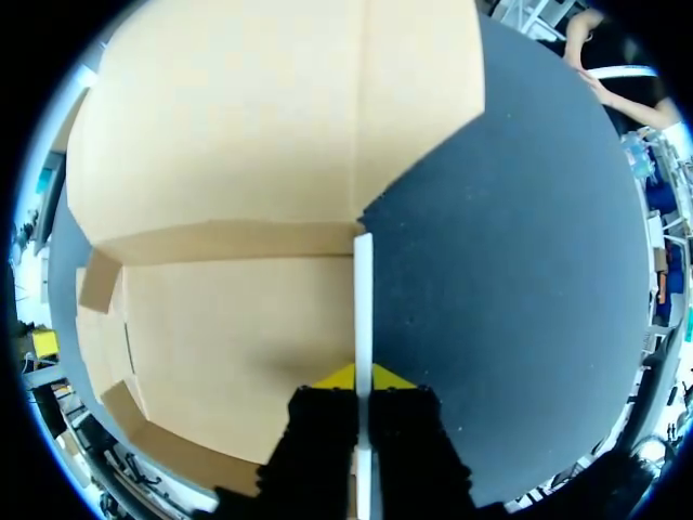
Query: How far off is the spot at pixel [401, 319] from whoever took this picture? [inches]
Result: 4.3 inches.
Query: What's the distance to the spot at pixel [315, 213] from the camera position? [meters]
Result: I'd estimate 0.110 meters.
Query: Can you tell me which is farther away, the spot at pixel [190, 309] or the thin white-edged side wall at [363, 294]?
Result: The spot at pixel [190, 309] is the more distant one.
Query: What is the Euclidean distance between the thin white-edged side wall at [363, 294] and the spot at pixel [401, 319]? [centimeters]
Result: That's roughly 4.2 centimeters.
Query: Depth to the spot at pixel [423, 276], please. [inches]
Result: The camera is 4.3 inches from the spot at pixel [423, 276].
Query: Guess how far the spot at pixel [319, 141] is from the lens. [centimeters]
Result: 11.0 centimeters from the camera.
